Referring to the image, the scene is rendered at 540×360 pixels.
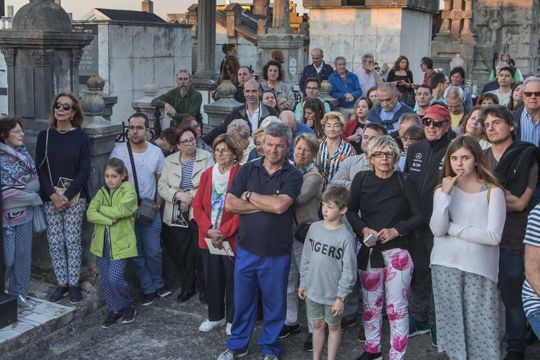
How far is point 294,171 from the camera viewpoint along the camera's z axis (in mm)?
4956

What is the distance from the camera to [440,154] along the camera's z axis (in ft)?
17.7

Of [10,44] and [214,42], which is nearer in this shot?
[10,44]

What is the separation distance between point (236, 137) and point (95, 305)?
191 centimetres

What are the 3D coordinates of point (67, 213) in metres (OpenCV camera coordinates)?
(-1.69, 0.28, 5.81)

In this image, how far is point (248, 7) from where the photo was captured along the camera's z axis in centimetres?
5645

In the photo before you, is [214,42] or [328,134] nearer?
[328,134]

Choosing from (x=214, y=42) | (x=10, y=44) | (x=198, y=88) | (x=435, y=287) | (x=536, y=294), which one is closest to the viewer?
(x=536, y=294)

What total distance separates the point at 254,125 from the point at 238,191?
2.27 meters

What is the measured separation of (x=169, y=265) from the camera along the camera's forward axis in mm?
6397

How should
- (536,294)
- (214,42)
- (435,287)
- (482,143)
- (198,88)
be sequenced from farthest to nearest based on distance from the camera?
(214,42), (198,88), (482,143), (435,287), (536,294)

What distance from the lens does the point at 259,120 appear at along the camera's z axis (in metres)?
7.20

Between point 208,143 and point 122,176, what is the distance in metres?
1.93

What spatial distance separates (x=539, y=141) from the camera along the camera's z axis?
5.88 m

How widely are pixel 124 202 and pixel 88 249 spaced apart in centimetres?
129

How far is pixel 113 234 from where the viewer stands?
18.4 feet

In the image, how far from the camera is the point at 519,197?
5.02 metres

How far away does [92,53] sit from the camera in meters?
16.3

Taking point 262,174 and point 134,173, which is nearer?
point 262,174

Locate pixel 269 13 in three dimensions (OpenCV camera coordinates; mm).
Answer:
(-37, -9946, 41664)

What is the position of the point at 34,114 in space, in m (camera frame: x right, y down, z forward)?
(-2.84, -0.79, 8.31)

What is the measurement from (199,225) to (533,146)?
8.24 feet

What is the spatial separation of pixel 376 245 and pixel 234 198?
40.7 inches
